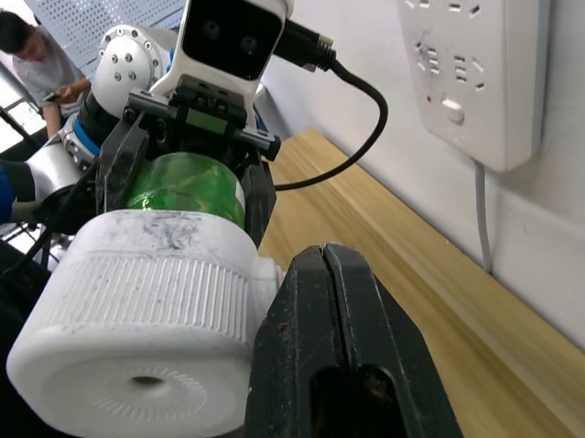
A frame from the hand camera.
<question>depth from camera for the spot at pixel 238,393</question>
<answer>~9 centimetres</answer>
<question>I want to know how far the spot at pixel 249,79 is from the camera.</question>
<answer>~18 centimetres</answer>
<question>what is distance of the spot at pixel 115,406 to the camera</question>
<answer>~10 centimetres</answer>
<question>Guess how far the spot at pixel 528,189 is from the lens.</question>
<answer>~25 centimetres</answer>
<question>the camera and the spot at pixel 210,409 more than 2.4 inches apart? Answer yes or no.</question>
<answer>yes</answer>
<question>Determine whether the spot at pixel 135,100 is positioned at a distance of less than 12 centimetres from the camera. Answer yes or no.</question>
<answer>no</answer>
